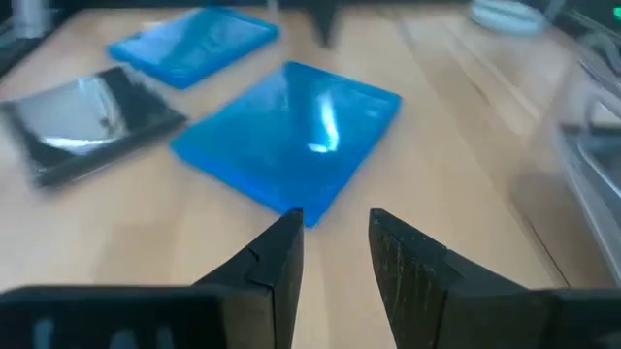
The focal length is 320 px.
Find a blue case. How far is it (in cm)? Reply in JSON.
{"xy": [179, 51], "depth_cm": 36.9}
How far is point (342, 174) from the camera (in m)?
0.246
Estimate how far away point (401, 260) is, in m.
0.079
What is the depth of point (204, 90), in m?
0.335
